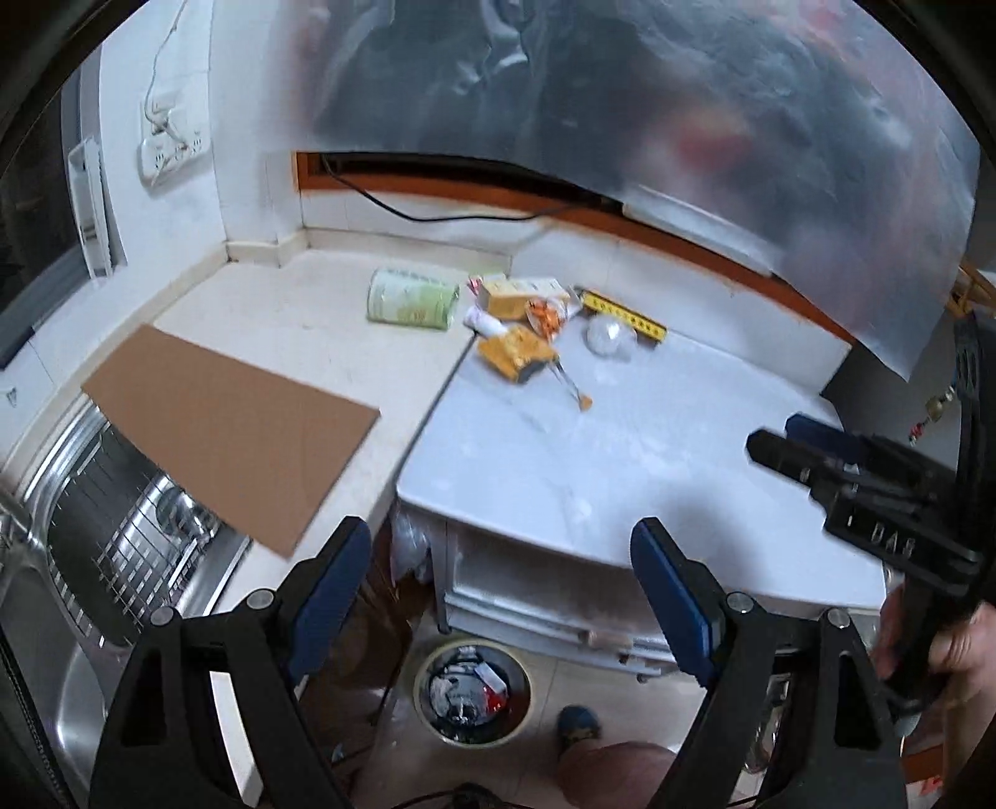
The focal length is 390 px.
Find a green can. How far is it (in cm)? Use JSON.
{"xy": [399, 296], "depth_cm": 43.0}
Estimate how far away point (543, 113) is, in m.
0.353
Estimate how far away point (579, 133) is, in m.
0.362
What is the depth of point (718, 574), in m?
0.295
